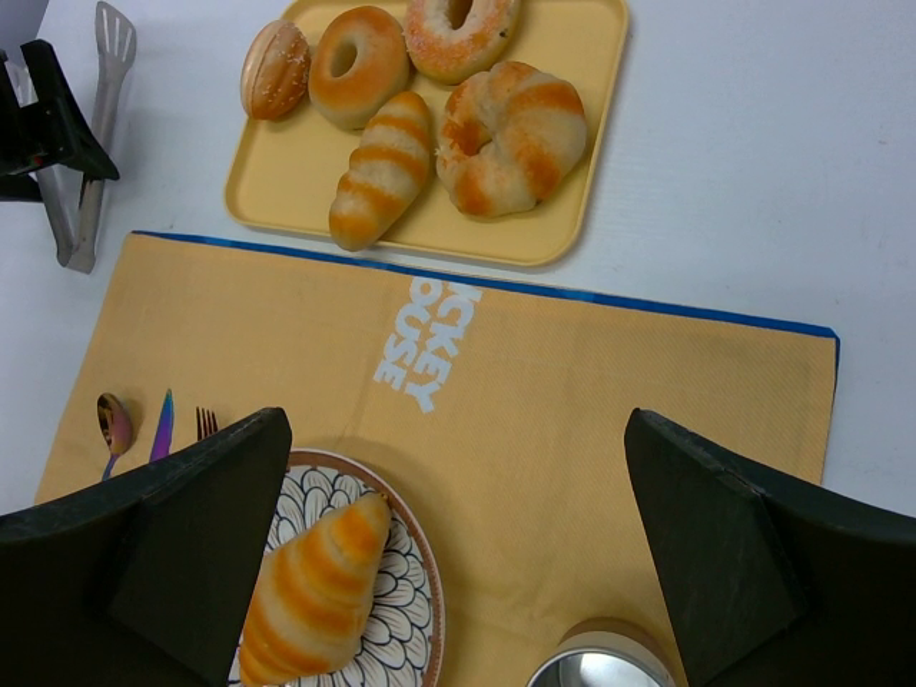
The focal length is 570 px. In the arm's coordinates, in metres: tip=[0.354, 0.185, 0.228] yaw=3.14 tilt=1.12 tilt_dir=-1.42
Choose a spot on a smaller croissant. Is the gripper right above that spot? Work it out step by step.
Smaller croissant: at (309, 607)
Where the gripper would land: (567, 452)
Error right in the picture: about -0.145 m
Error up in the picture: about -0.089 m
Picture right, in the arm's axes = (cos(yaw), sin(yaw)) = (cos(3.14), sin(3.14)) = (-1.000, 0.002)
Picture up, in the arm's axes = (-sin(yaw), cos(yaw)) = (-0.002, -1.000)
Move = error right * picture right + error up * picture up = -0.145 * (-1.000, 0.002) + (-0.089) * (-0.002, -1.000) = (0.145, 0.089) m
New position = tip + move = (0.354, 0.185) + (0.145, 0.089) = (0.499, 0.274) m
Distance to move = sqrt(0.145^2 + 0.089^2) = 0.170 m
Lined up (within 0.02 m)? 0.170 >= 0.02, so no
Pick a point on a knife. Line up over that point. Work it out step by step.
Knife: at (166, 418)
Where the gripper would land: (567, 452)
Error right in the picture: about -0.324 m
Error up in the picture: about 0.031 m
Picture right, in the arm's axes = (cos(yaw), sin(yaw)) = (cos(3.14), sin(3.14)) = (-1.000, 0.002)
Picture up, in the arm's axes = (-sin(yaw), cos(yaw)) = (-0.002, -1.000)
Move = error right * picture right + error up * picture up = -0.324 * (-1.000, 0.002) + 0.031 * (-0.002, -1.000) = (0.324, -0.032) m
New position = tip + move = (0.354, 0.185) + (0.324, -0.032) = (0.678, 0.153) m
Distance to move = sqrt(0.324^2 + (-0.032)^2) = 0.326 m
Already lined up (within 0.02 m)? 0.326 >= 0.02, so no
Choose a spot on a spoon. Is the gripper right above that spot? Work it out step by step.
Spoon: at (116, 425)
Where the gripper would land: (567, 452)
Error right in the picture: about -0.359 m
Error up in the picture: about 0.025 m
Picture right, in the arm's axes = (cos(yaw), sin(yaw)) = (cos(3.14), sin(3.14)) = (-1.000, 0.002)
Picture up, in the arm's axes = (-sin(yaw), cos(yaw)) = (-0.002, -1.000)
Move = error right * picture right + error up * picture up = -0.359 * (-1.000, 0.002) + 0.025 * (-0.002, -1.000) = (0.359, -0.026) m
New position = tip + move = (0.354, 0.185) + (0.359, -0.026) = (0.713, 0.159) m
Distance to move = sqrt(0.359^2 + (-0.026)^2) = 0.360 m
Lined up (within 0.02 m)? 0.360 >= 0.02, so no
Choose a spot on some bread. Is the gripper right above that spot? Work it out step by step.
Bread: at (387, 175)
Where the gripper would land: (567, 452)
Error right in the picture: about -0.111 m
Error up in the picture: about 0.192 m
Picture right, in the arm's axes = (cos(yaw), sin(yaw)) = (cos(3.14), sin(3.14)) = (-1.000, 0.002)
Picture up, in the arm's axes = (-sin(yaw), cos(yaw)) = (-0.002, -1.000)
Move = error right * picture right + error up * picture up = -0.111 * (-1.000, 0.002) + 0.192 * (-0.002, -1.000) = (0.111, -0.192) m
New position = tip + move = (0.354, 0.185) + (0.111, -0.192) = (0.465, -0.007) m
Distance to move = sqrt(0.111^2 + (-0.192)^2) = 0.222 m
Lined up (within 0.02 m)? 0.222 >= 0.02, so no
